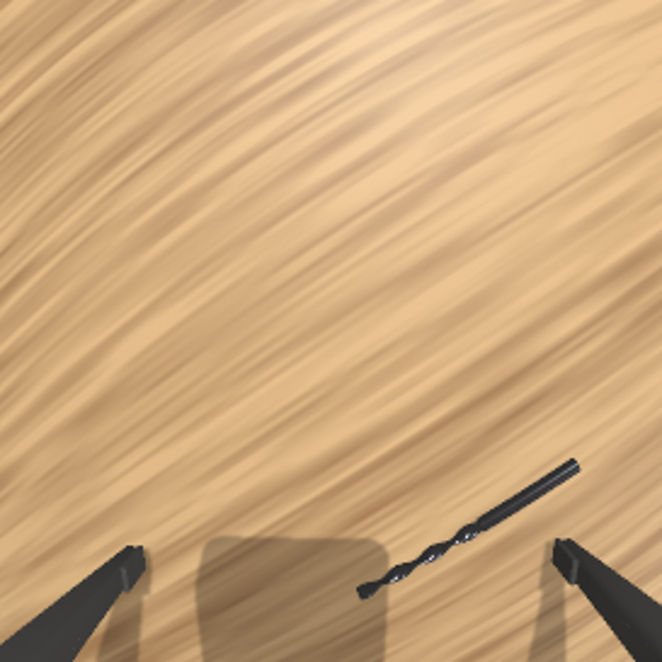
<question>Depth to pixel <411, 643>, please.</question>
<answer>Depth: 0.141 m.</answer>
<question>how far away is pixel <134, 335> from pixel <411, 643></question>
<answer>Somewhere around 0.114 m.</answer>
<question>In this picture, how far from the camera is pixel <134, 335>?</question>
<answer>0.136 m or so.</answer>
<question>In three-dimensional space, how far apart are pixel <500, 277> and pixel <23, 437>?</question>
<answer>Around 0.135 m.</answer>
